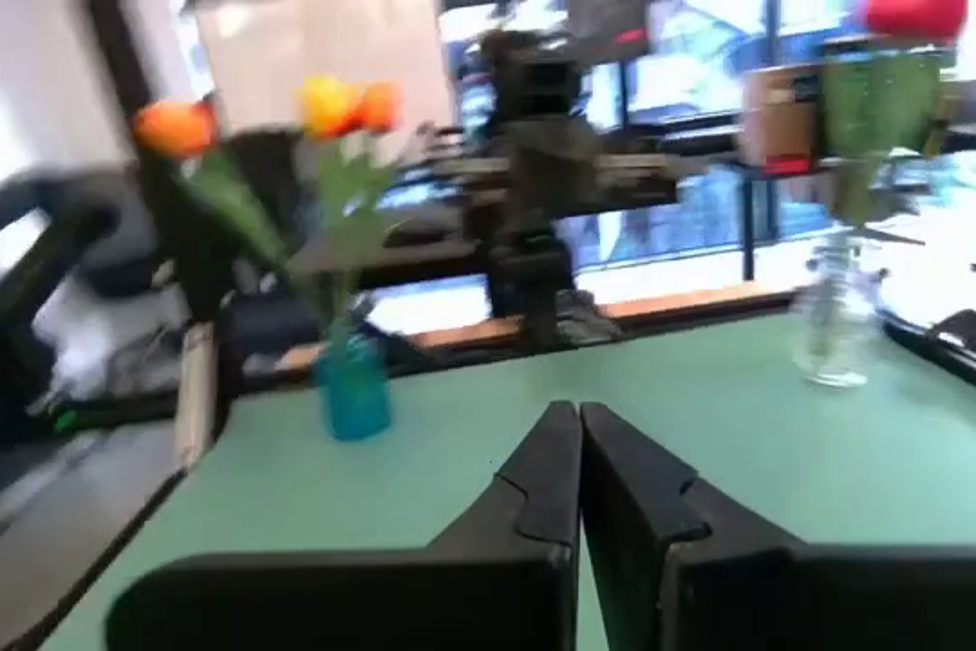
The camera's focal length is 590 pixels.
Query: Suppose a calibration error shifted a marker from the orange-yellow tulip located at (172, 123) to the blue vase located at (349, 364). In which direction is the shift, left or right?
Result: Right
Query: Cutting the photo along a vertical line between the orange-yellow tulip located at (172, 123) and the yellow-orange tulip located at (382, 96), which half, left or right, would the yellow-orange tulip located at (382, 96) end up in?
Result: Right
